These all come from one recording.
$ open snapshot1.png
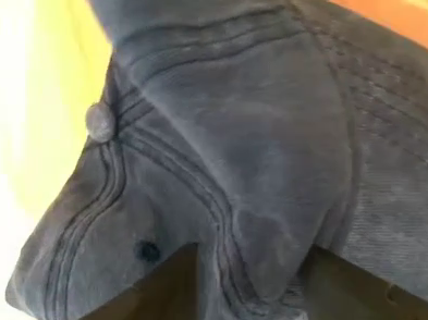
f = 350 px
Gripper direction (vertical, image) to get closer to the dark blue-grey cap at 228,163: up.
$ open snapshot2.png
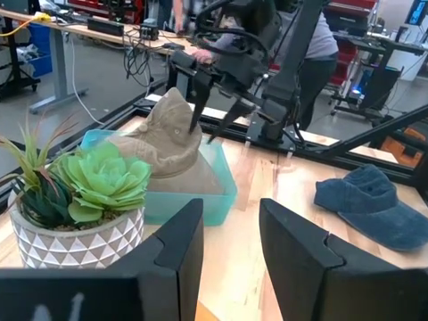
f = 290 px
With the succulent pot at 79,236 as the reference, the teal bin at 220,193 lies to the right in the picture.
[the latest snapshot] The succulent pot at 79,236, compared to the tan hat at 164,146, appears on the left side in the image.
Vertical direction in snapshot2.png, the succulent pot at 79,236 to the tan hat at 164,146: up.
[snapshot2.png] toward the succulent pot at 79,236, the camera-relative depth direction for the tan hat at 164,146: closer
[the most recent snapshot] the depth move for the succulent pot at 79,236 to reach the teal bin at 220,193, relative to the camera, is farther
